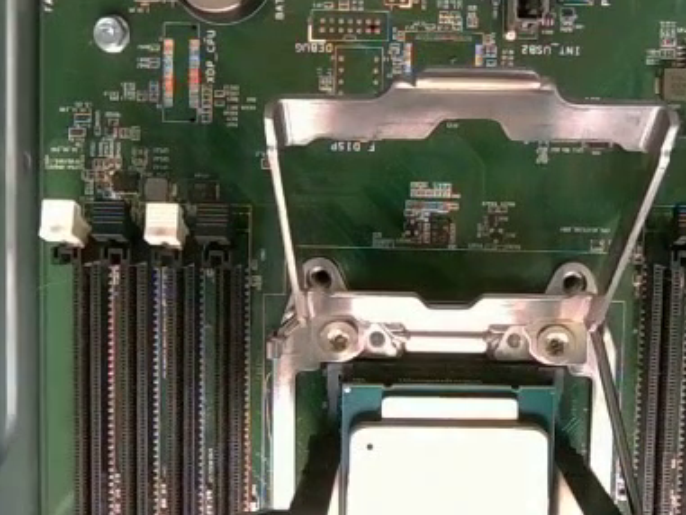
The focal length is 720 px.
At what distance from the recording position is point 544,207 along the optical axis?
154 millimetres

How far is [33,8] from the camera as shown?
158 mm

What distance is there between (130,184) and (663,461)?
0.133m

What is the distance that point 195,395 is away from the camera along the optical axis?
0.162 m

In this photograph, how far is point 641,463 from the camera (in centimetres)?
15.6

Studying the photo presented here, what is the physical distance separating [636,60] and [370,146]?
62 mm

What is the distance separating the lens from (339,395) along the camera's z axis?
0.508 ft

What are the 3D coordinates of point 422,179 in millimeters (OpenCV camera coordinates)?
(18, -17, 156)

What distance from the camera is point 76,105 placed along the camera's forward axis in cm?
16.1

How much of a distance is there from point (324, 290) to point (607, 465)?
7.6 cm

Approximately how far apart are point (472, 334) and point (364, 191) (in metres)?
0.039

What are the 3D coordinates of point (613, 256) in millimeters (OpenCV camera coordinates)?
(60, 0, 154)

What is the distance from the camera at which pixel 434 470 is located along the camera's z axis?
148 mm

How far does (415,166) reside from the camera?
156 millimetres

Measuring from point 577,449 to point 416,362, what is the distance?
1.65 inches

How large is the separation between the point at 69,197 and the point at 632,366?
13.1cm

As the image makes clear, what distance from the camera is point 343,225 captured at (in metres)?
0.158

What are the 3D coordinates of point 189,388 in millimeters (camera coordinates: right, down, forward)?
(-33, 29, 161)
